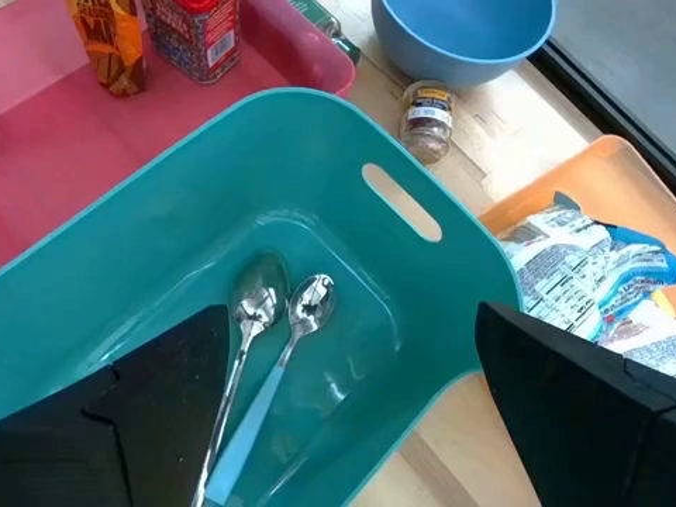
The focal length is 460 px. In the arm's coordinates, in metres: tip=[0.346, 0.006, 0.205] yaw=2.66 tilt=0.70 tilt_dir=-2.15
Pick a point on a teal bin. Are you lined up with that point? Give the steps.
Teal bin: pixel (337, 185)
Spot straight below the gripper: (310, 383)
Gap right in the image ≈ 0.012 m
Gap up in the image ≈ 0.119 m
Image right, in the arm's axes = (cos(yaw), sin(yaw)) = (cos(2.66), sin(2.66)) = (-0.886, 0.463)
Image up, in the arm's axes = (-sin(yaw), cos(yaw)) = (-0.463, -0.886)
Move = gap right × image right + gap up × image up = 0.012 × (-0.886, 0.463) + 0.119 × (-0.463, -0.886) = (-0.066, -0.100) m
New position = tip + move = (0.346, 0.006) + (-0.066, -0.100) = (0.280, -0.094) m
Distance to move = √((-0.066)² + (-0.100)²) = 0.120 m
Lined up (within 0.02 m)? 0.120 ≥ 0.02, so no
